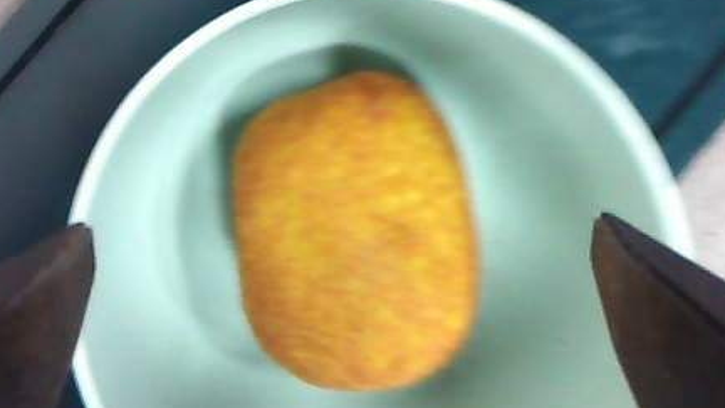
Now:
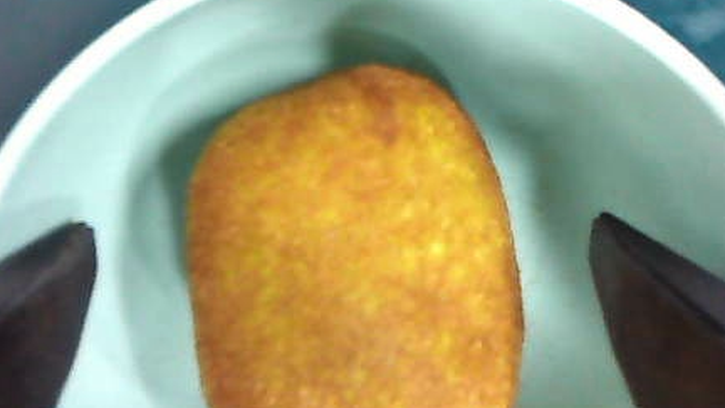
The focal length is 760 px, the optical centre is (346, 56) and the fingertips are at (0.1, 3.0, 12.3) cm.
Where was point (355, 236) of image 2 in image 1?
[354, 186]
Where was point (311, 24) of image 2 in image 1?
[321, 40]
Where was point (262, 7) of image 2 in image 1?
[286, 27]
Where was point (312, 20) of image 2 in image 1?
[323, 37]
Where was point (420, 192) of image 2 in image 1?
[401, 156]
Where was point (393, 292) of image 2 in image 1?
[382, 226]
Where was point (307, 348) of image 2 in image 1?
[321, 265]
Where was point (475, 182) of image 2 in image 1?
[442, 151]
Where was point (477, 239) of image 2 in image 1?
[441, 191]
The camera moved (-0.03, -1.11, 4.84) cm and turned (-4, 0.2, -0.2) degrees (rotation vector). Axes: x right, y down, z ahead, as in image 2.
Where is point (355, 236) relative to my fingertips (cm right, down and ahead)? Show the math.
Same point in image 1: (354, 186)
Lens distortion: small
Corrected for the turn = (354, 186) rotated by (4, -0.2, 0.2) degrees = (351, 132)
Disparity in y = 132 − 236 = -104 px
Pixels from centre = 132 − 56 = 76 px
Depth = (focal length × move down − pixels from centre × move ahead) / disparity = (760 × (-1.11) − 76 × 4.84) / (-104) = (-843.6 − 367.84) / (-104) = -1211.44 / (-104) = 11.6 cm
Right of the camera = (x − centre x) × depth / focal length = (355 − 346) × 11.6 / 760 = 0.1 cm
Down from the camera = (y − centre y) × depth / focal length = (236 − 56) × 11.6 / 760 = 2.7 cm
From the fingertips = (right, down, depth) − fingertips = (0.1, 2.7, 11.6) − (0.1, 3.0, 12.3) = (0.0, -0.3, -0.7) cm
Between the fingers? yes
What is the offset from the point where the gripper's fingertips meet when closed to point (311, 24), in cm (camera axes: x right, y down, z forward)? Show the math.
Same point in image 1: (321, 40)
Lens distortion: small
Corrected for the turn = (321, 40) rotated by (4, -0.2, 0.2) degrees = (318, -13)
Disparity in y = -13 − 24 = -37 px
Pixels from centre = -13 − 56 = -69 px
Depth = (focal length × move down − pixels from centre × move ahead) / disparity = (760 × (-1.11) − (-69) × 4.84) / (-37) = (-843.6 − (-333.96)) / (-37) = -509.64 / (-37) = 13.8 cm
Right of the camera = (x − centre x) × depth / focal length = (311 − 346) × 13.8 / 760 = -0.6 cm
Down from the camera = (y − centre y) × depth / focal length = (24 − 56) × 13.8 / 760 = -0.6 cm
From the fingertips = (right, down, depth) − fingertips = (-0.6, -0.6, 13.8) − (0.1, 3.0, 12.3) = (-0.7, -3.6, 1.5) cm
Between the fingers? no
